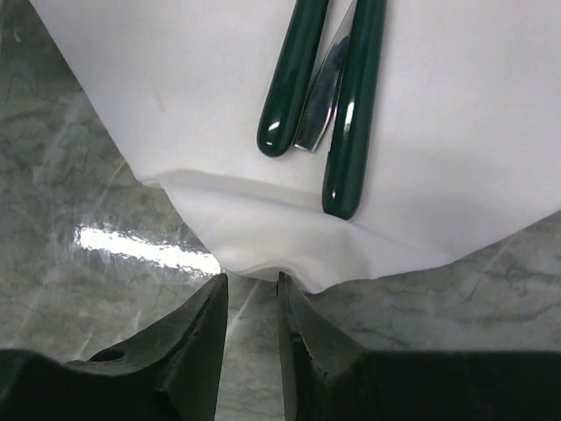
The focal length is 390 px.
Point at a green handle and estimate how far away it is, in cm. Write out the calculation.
Pixel: (282, 112)
Edges: (275, 71), (309, 81)
Apparent size = √((309 − 275)² + (81 − 71)²) = 35 px
Actual size ≈ 1.3 cm
Distance from the camera = focal length × actual size / apparent size = 390 × 1.3 / 35 = 14.5 cm
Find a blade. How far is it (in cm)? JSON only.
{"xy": [324, 92], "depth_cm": 14.7}
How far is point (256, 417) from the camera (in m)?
0.18
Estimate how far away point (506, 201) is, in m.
0.15
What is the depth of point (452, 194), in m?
0.15
